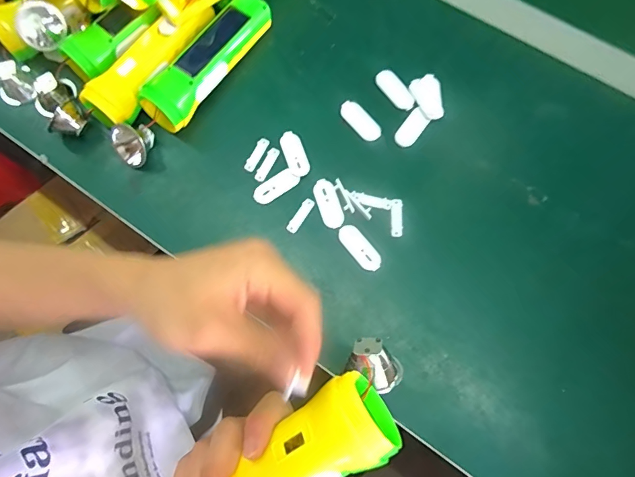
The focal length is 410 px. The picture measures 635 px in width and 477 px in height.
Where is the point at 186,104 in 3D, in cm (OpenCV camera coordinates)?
(-13.1, -13.3, 40.1)

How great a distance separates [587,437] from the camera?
358 millimetres

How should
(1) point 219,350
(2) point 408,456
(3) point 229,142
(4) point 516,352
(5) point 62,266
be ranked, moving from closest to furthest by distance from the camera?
1. (1) point 219,350
2. (5) point 62,266
3. (4) point 516,352
4. (3) point 229,142
5. (2) point 408,456

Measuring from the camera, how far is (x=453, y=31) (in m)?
0.457

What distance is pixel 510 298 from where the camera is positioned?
15.39 inches

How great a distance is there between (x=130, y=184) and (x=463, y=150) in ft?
1.114

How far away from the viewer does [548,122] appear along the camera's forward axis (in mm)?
431

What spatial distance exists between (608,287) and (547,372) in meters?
0.098

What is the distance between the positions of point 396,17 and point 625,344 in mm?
392

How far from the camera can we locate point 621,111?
0.430 metres

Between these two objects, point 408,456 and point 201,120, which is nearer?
point 201,120

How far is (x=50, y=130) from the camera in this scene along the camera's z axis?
16.04 inches

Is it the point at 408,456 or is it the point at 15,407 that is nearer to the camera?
the point at 15,407

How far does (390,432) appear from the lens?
243 mm

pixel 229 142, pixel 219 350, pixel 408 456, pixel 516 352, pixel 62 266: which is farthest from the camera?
pixel 408 456

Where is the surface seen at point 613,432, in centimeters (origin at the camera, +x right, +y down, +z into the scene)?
(24.7, 16.2, 35.8)

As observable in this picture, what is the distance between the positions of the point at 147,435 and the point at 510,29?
56.0cm

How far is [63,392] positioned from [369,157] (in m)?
0.378

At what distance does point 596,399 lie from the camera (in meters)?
0.366

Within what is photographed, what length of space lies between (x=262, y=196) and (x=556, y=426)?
0.331 metres

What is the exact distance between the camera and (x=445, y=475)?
103.8 cm

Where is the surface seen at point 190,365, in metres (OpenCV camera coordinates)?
(-0.162, 0.161, 0.511)
